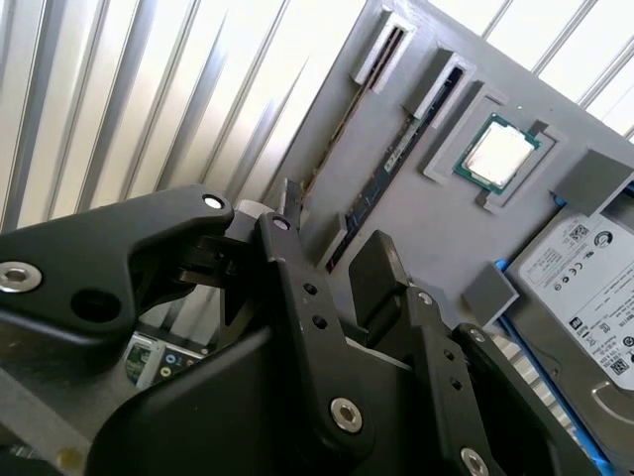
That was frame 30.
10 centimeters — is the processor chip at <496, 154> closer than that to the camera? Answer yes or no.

No.

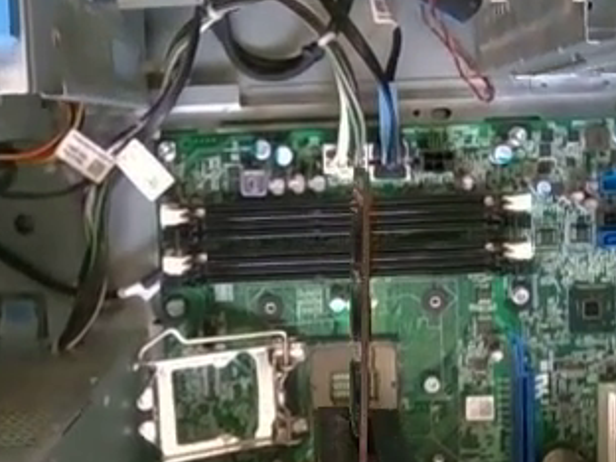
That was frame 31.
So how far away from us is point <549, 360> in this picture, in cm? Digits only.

36.2

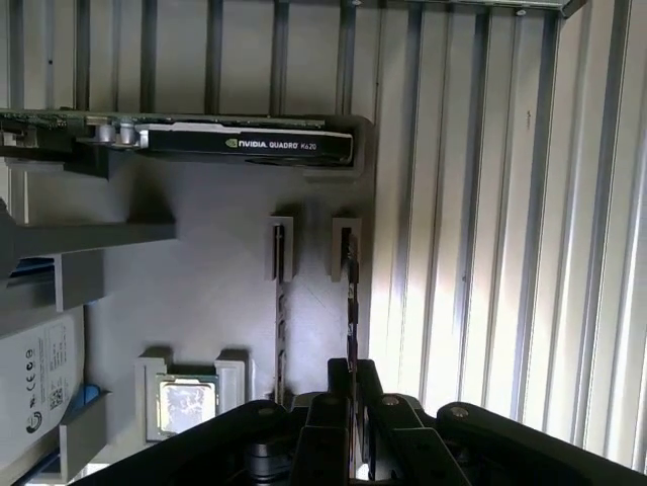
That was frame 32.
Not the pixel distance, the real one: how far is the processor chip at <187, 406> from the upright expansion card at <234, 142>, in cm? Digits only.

16.0

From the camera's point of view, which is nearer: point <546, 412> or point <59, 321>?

point <59, 321>

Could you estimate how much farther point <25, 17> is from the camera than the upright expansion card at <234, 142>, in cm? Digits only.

7.4

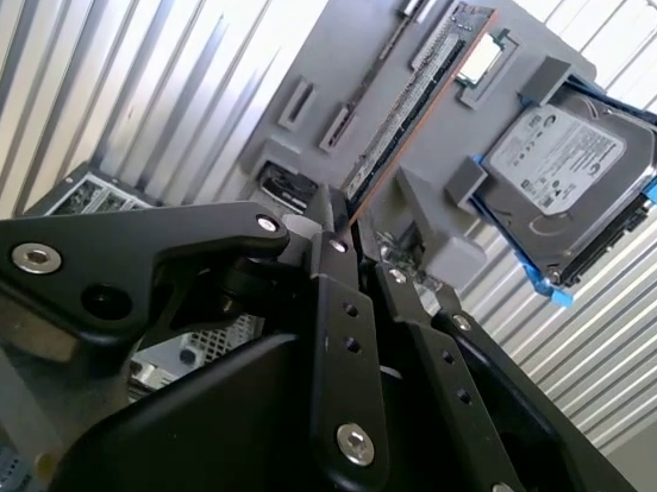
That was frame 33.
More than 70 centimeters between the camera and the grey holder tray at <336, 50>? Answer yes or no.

No.

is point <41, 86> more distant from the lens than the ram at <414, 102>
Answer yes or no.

Yes.

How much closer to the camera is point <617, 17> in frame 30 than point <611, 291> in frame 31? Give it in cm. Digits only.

14.6

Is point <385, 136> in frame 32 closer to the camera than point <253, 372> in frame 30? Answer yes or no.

No.

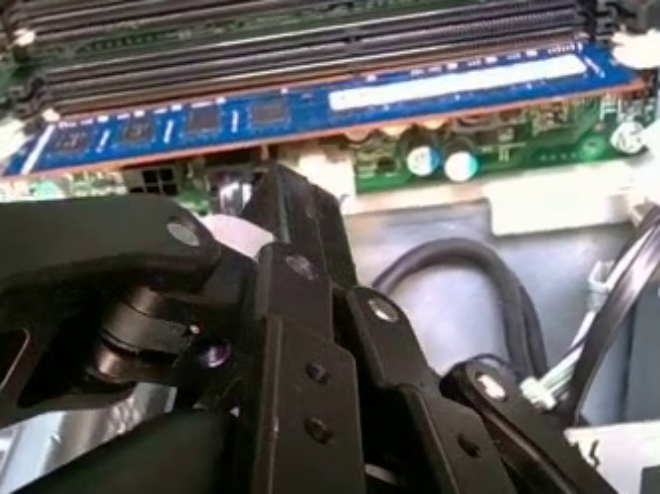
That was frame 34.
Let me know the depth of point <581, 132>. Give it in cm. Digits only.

20.5

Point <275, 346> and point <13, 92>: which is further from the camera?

point <13, 92>

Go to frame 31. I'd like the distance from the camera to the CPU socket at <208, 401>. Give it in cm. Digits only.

36.5

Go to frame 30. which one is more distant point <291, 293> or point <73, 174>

point <73, 174>

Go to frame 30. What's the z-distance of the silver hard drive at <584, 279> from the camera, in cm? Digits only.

21.8

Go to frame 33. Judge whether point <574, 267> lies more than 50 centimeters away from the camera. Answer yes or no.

No.

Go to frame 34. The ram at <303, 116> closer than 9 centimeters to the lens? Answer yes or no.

No.

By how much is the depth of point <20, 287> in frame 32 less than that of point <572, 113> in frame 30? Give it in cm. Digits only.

3.7

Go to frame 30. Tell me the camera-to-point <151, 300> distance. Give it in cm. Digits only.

9.3

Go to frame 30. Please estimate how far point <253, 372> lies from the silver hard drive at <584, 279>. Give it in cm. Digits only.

22.0

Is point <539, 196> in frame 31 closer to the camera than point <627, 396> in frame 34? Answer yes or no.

No.

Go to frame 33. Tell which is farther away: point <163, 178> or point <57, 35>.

point <163, 178>

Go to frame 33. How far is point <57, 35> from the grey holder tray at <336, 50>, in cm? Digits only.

20.5

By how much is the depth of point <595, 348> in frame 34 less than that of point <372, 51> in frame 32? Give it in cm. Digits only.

3.7

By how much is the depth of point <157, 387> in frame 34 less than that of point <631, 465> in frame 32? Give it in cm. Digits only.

13.9

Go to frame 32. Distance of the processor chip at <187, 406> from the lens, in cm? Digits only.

23.3

